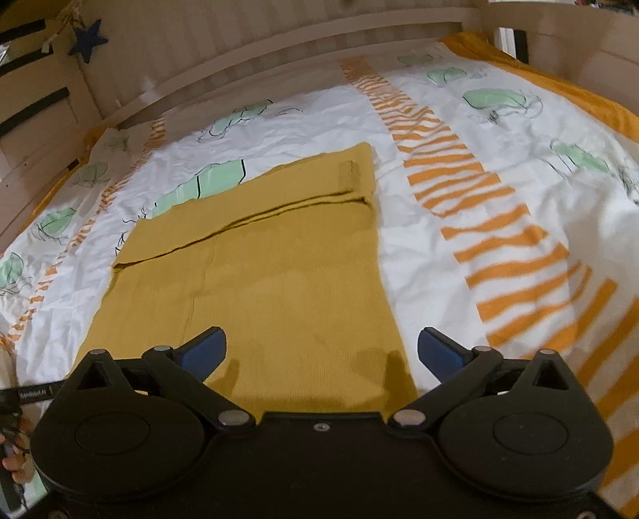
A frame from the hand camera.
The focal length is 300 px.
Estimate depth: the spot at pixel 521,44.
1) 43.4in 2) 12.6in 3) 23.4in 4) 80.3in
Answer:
3)
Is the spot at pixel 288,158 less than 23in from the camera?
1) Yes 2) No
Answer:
1)
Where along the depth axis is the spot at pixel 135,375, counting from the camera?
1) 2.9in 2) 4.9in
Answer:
1)
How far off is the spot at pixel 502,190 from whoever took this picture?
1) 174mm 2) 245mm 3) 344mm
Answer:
2)
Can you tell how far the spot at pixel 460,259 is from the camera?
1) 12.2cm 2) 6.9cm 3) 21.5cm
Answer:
3)
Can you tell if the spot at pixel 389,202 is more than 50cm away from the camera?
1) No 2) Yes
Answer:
1)
